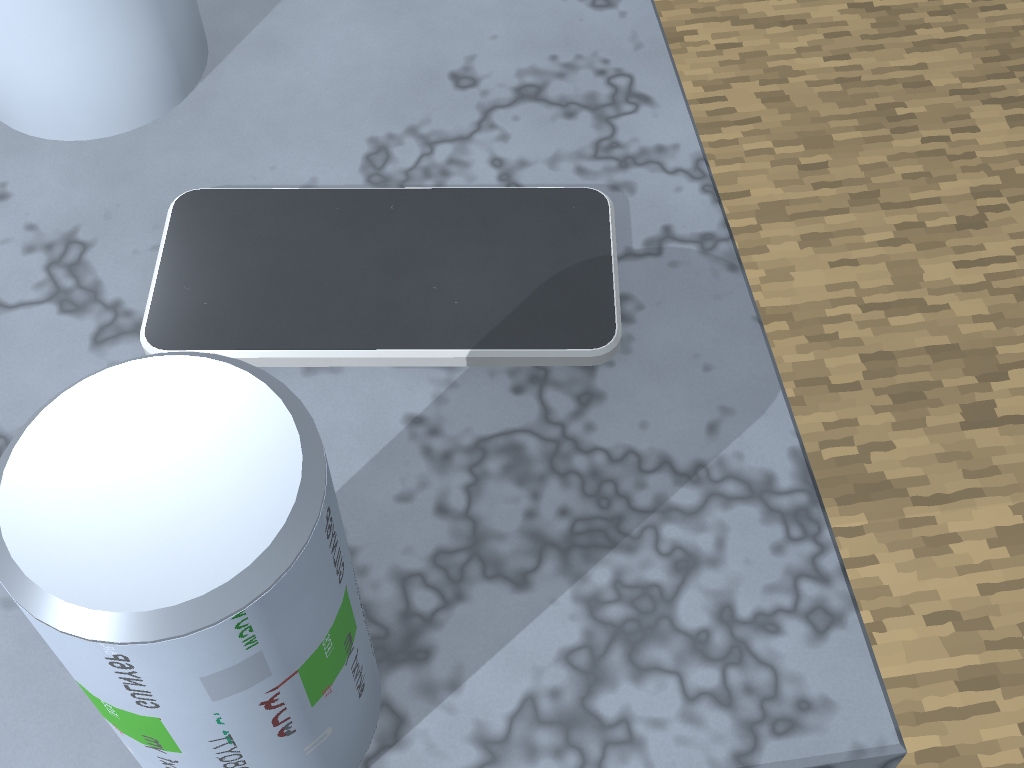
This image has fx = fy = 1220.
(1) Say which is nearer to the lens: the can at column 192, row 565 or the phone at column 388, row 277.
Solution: the can
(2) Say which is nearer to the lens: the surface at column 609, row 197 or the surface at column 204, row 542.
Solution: the surface at column 204, row 542
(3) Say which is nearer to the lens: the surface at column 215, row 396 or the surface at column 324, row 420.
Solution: the surface at column 215, row 396
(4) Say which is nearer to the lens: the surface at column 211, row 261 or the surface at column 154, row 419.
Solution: the surface at column 154, row 419
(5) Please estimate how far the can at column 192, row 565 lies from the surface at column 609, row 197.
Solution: 0.262 meters
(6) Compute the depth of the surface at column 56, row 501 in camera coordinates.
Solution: 0.232 meters
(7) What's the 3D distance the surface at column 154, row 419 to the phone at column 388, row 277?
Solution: 0.179 meters
